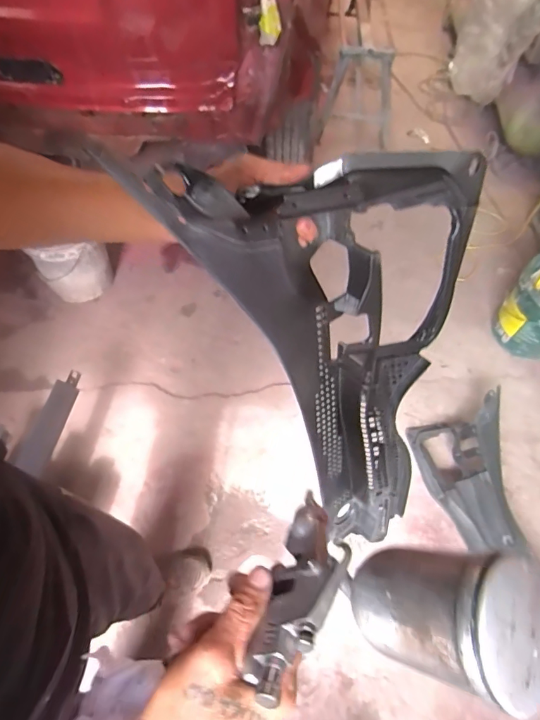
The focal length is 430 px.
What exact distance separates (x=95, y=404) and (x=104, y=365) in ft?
0.56

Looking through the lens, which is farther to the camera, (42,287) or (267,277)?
(42,287)

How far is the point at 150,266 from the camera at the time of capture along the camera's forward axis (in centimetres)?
183.0

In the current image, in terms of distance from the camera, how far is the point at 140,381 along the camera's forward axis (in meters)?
1.52

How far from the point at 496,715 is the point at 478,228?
1.78 metres

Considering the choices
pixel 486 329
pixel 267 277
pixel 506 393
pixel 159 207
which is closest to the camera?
pixel 159 207

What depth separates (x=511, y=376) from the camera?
1.55m

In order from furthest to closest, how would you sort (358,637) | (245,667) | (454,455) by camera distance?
(454,455)
(358,637)
(245,667)

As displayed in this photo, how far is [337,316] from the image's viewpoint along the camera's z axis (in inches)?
18.96

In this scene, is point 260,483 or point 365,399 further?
point 260,483

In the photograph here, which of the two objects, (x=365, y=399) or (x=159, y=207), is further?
(x=365, y=399)

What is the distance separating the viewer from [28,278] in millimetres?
1837

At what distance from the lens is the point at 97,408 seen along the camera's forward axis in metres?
1.42

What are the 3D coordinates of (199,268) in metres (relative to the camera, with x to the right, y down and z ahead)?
(-0.307, -0.398, 1.877)

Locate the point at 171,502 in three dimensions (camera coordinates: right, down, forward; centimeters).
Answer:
(-29.7, 42.6, 129.2)

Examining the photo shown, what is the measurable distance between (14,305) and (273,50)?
1.28m

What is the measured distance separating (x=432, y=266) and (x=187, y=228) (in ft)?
6.05

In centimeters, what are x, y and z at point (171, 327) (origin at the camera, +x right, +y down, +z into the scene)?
(-38.4, -12.6, 166.9)

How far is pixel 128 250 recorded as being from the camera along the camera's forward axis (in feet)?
6.07

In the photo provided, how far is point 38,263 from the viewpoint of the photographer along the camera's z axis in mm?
1571

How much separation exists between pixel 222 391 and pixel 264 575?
4.035 ft

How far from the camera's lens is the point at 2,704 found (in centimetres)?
25.5

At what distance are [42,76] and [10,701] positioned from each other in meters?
1.57
